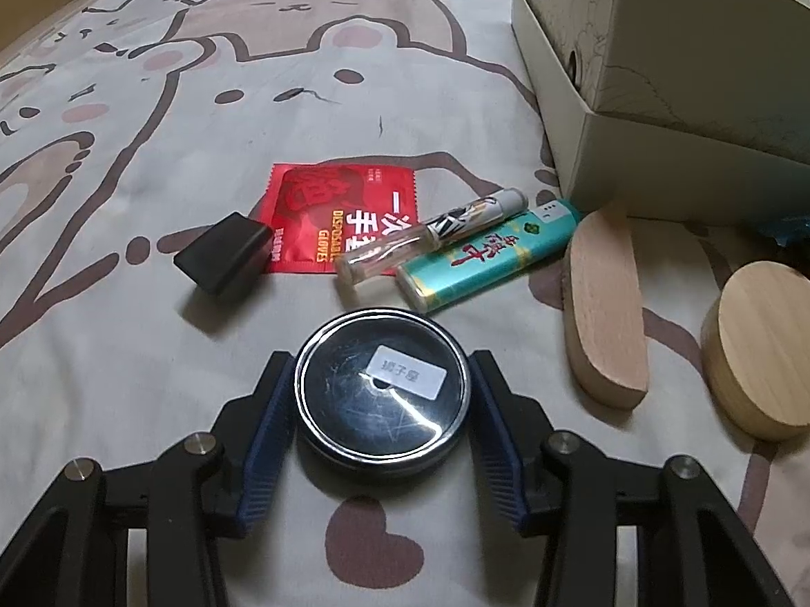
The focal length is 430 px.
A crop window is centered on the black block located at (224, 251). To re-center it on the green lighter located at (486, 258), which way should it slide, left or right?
right

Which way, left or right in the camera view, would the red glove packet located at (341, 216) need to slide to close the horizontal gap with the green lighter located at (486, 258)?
right

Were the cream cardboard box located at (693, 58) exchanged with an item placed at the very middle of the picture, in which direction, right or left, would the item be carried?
right

